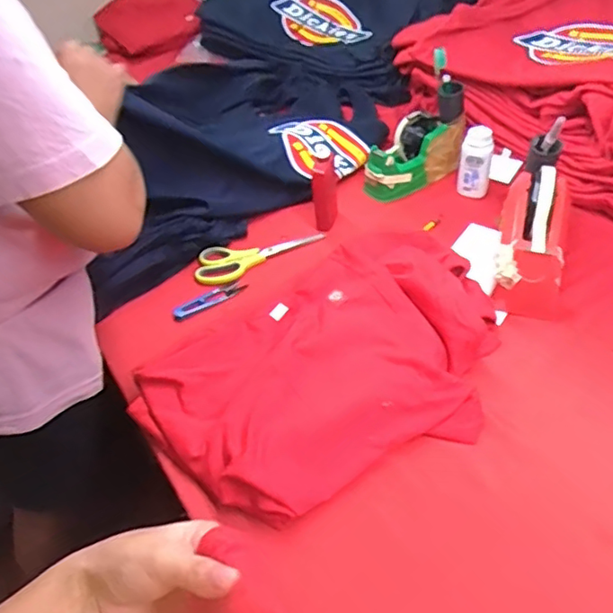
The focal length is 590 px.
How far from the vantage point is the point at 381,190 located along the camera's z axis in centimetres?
88.8

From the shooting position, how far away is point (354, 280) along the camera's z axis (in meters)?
0.695

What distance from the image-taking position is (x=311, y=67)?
44.88 inches

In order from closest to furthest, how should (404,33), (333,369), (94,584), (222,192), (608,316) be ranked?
(94,584) → (333,369) → (608,316) → (222,192) → (404,33)

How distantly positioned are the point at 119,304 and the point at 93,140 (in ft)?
1.117

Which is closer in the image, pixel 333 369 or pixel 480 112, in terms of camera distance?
pixel 333 369

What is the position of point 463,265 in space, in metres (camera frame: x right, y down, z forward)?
(0.189, -0.049, 0.704)

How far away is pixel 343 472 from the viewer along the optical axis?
1.824 ft

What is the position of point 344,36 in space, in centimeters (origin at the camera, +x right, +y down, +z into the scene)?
(8.4, -59.3, 128.4)

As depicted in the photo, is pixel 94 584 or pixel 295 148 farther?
pixel 295 148

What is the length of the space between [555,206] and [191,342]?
0.463 meters

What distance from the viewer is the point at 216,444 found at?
56.7 cm

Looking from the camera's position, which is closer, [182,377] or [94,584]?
[94,584]

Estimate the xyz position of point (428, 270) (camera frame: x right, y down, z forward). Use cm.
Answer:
(13.9, -4.1, 66.7)

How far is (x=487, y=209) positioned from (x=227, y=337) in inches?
17.72

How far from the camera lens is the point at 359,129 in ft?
3.497

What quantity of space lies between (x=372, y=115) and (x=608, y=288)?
1.805 ft

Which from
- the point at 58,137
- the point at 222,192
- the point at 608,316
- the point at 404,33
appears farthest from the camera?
the point at 404,33

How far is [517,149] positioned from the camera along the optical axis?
0.914 m

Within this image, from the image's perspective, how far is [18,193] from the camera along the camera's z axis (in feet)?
1.495

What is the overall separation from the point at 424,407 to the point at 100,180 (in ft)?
1.217

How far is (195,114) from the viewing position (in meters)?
0.932

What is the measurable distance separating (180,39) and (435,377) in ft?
3.636
